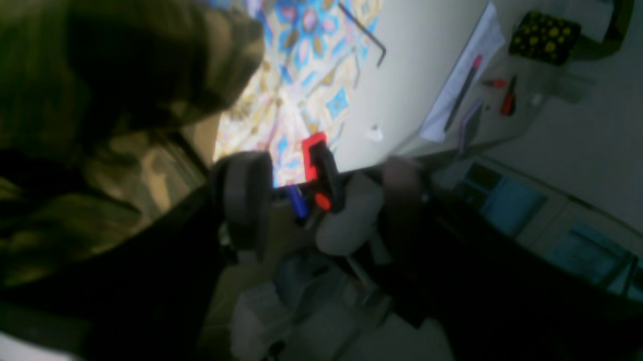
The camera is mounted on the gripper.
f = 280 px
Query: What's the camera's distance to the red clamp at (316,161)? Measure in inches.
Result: 11.2
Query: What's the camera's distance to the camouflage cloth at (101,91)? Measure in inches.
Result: 5.8
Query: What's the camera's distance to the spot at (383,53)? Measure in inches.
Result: 11.6
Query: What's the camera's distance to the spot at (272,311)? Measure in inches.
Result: 59.8
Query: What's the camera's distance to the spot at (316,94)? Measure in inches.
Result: 10.1
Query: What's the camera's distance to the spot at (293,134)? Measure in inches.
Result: 10.4
